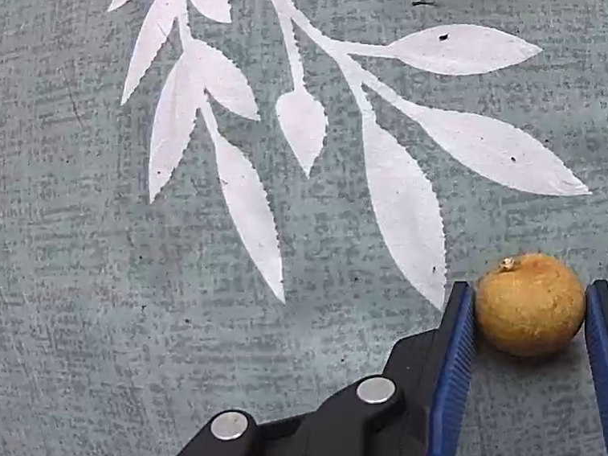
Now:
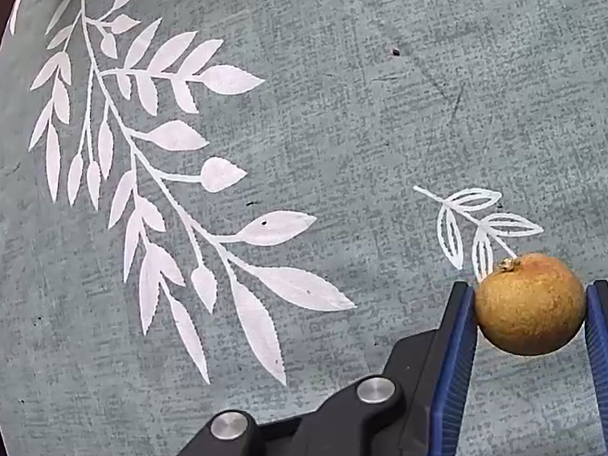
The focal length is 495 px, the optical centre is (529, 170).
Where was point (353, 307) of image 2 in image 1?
[586, 193]
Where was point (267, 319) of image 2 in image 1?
[427, 196]
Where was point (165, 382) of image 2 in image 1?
[181, 292]
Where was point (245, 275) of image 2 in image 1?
[394, 115]
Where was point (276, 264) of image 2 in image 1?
[458, 106]
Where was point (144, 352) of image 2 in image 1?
[145, 234]
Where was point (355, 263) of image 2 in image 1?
[597, 128]
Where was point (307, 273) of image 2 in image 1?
[514, 129]
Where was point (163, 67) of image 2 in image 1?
out of view
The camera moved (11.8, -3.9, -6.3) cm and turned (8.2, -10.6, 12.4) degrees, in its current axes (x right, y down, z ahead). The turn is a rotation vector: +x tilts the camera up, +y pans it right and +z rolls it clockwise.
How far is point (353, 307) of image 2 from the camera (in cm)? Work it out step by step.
In image 1: (586, 193)
Lens distortion: too large to triangulate
Depth ~ 19.4 cm
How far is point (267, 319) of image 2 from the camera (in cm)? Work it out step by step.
In image 1: (427, 196)
Lens distortion: too large to triangulate
Depth ~ 19.1 cm
